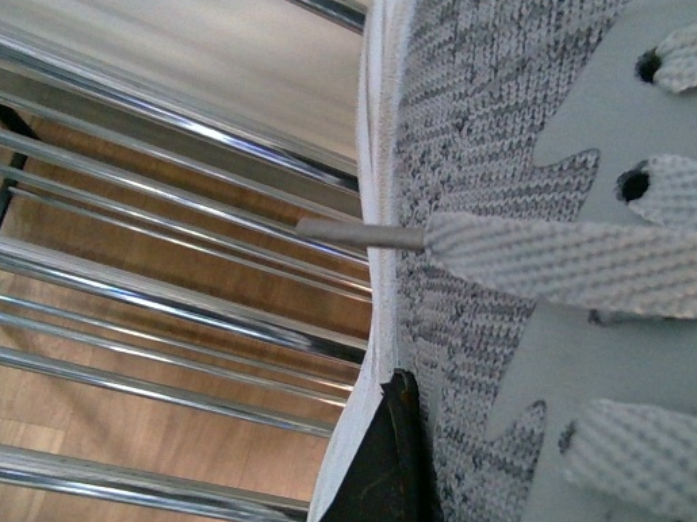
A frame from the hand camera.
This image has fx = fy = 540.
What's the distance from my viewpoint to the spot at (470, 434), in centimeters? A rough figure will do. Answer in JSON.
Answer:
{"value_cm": 7}
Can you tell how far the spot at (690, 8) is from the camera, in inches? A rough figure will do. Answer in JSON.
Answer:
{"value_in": 2}
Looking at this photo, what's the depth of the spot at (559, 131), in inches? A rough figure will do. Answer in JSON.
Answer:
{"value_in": 3}
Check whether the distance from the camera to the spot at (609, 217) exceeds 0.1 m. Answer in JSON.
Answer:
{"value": false}
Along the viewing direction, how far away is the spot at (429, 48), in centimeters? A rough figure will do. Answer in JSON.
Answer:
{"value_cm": 9}
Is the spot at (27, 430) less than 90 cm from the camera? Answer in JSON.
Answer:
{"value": true}
